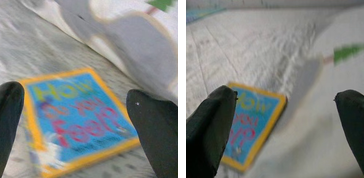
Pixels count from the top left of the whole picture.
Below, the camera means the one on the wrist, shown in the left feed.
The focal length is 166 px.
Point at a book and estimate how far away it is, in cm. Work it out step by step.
Pixel: (78, 119)
Endpoints: (25, 134), (117, 98)
Span in the image = √((117 − 25)² + (134 − 98)²) = 99 px
Physical span ≈ 16.6 cm
Distance = focal length × physical span / span in the image = 166 × 16.6 / 99 = 27.8 cm
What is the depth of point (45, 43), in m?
0.452
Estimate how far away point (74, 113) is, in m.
0.264
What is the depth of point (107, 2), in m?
0.332
